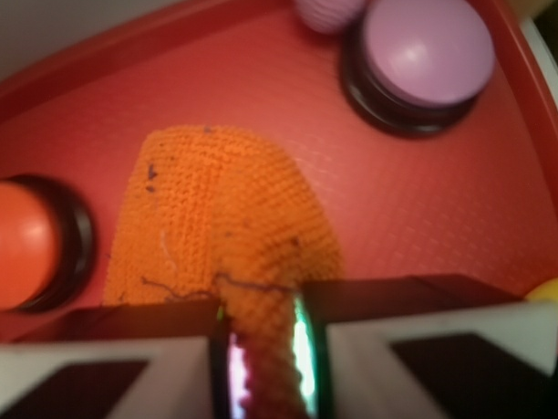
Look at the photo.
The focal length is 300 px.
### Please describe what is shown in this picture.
A gripper is holding a piece of orange knitted cloth over a red tray, which also contains a purple and an orange round-topped object with black bases, along with parts of other items near the edges.

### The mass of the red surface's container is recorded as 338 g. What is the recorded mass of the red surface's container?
Its recorded mass is 338 g.

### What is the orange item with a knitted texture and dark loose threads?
It is a piece of cloth.

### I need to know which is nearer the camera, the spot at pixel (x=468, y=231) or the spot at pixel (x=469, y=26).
spot at pixel (x=469, y=26)

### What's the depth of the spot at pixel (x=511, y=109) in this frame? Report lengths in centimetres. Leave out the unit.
18.9

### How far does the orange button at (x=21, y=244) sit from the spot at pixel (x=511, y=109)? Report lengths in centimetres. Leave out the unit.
30.3

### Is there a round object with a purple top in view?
Yes, there is a round object with a purple top in view.

